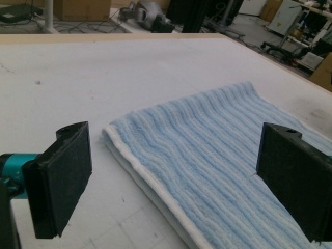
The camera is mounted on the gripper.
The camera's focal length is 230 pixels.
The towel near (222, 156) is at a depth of 22.9 centimeters.
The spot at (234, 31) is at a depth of 334.8 centimeters.
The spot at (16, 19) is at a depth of 169.6 centimeters.
